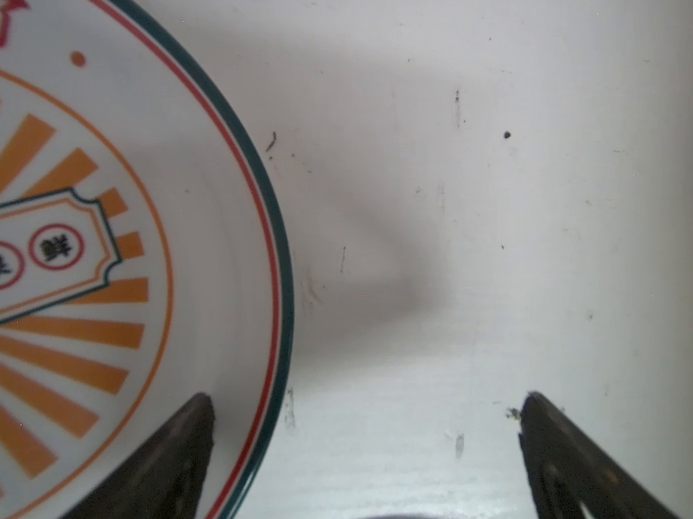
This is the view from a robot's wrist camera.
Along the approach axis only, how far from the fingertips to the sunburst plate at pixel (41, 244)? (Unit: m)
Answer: 0.022
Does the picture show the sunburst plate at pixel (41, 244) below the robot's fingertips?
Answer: no
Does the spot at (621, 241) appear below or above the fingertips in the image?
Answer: above
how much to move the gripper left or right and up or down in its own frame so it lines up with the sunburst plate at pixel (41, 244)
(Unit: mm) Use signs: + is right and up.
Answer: (-90, 38)
